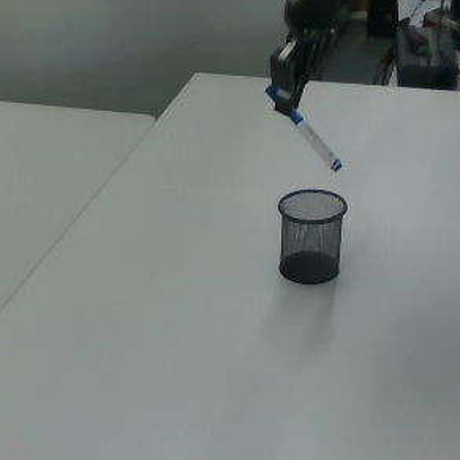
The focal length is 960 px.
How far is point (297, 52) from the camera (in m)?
1.18
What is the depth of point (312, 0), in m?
1.14
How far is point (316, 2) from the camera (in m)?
1.14
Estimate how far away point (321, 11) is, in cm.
114.6
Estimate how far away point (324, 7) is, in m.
1.14
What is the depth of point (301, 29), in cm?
116.6
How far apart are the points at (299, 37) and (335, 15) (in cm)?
4.9
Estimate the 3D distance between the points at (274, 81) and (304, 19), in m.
0.09
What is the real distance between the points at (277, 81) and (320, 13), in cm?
10.5
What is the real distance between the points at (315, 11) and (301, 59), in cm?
6.8
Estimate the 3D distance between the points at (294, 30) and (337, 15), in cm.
5.3
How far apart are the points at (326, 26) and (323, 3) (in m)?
0.03
